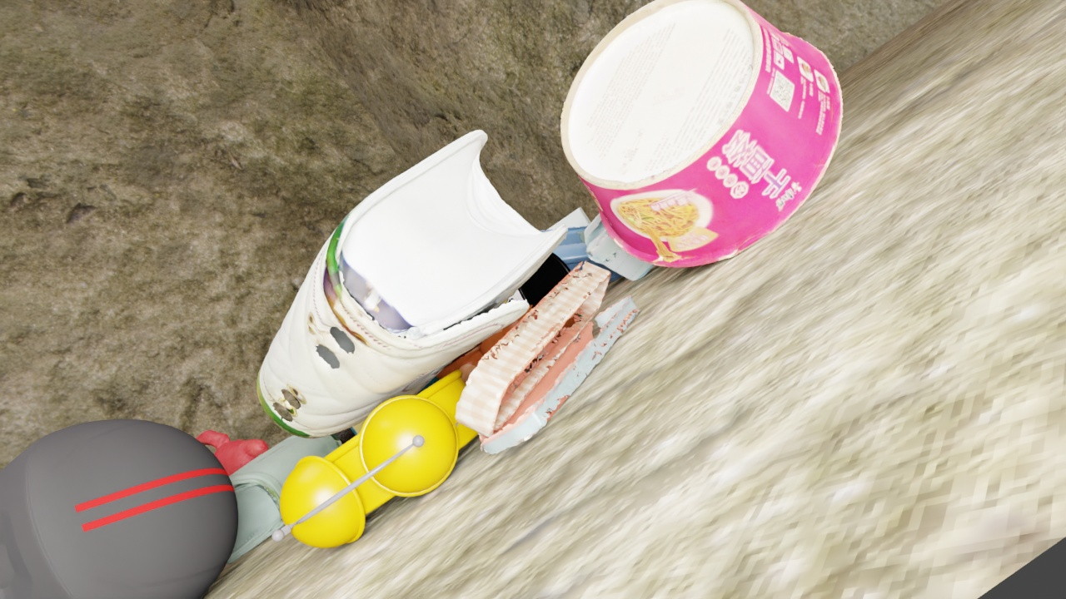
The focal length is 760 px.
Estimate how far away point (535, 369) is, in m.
0.412
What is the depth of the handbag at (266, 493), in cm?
73.9
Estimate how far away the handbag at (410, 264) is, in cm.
45.1
